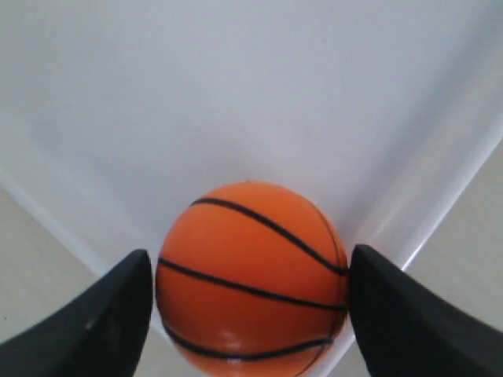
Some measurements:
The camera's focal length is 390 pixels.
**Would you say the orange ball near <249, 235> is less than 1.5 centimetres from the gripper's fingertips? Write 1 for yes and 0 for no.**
0

